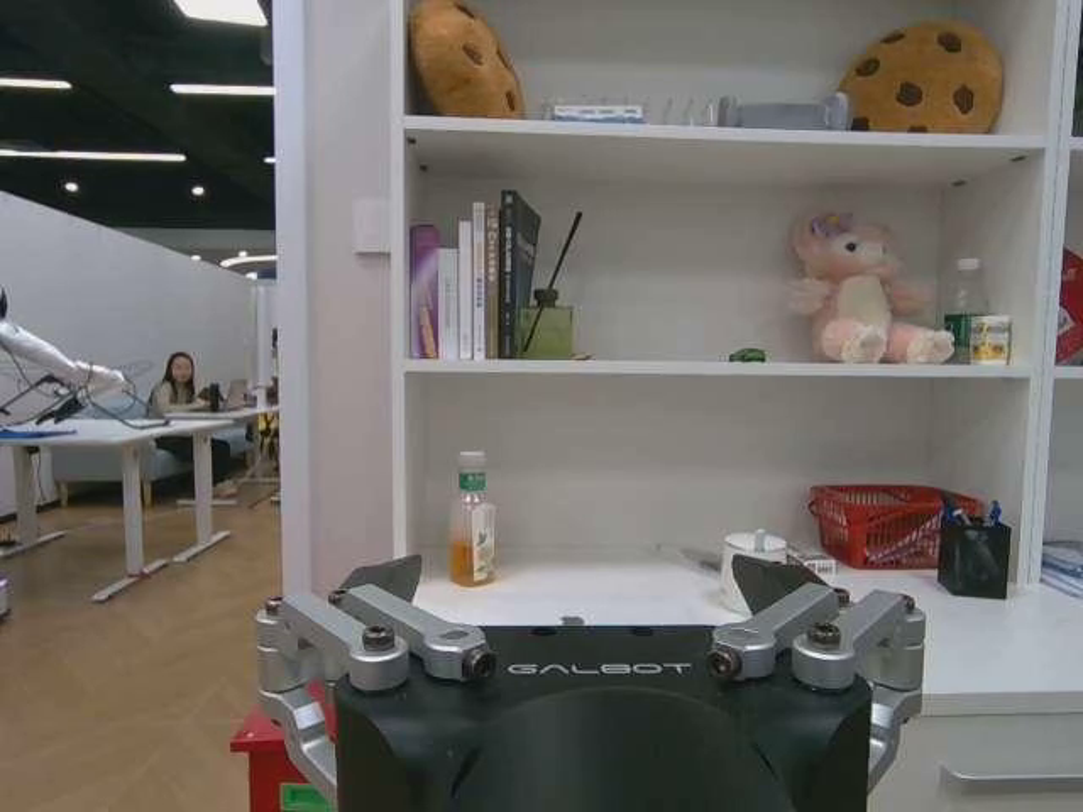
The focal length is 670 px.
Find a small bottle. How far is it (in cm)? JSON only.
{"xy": [471, 511], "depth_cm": 99.8}
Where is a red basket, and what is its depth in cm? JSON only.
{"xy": [874, 525], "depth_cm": 108.6}
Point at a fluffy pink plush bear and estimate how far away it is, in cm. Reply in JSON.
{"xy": [852, 295], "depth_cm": 112.2}
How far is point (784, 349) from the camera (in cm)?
123.7
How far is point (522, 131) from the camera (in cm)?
95.1
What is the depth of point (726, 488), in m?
1.254
